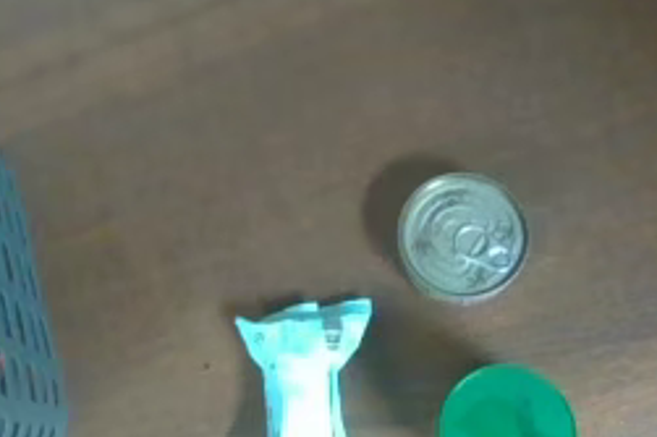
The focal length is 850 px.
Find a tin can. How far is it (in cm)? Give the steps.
Pixel: (461, 234)
Edge pixels: (399, 238), (527, 238)
Apparent size = 527 - 399 = 128 px
Real size ≈ 7.4 cm
Distance = focal length * real size / apparent size = 850 * 7.4 / 128 = 49.1 cm
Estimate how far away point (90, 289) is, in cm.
55.7
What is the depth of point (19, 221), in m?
0.528
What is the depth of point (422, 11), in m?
0.583
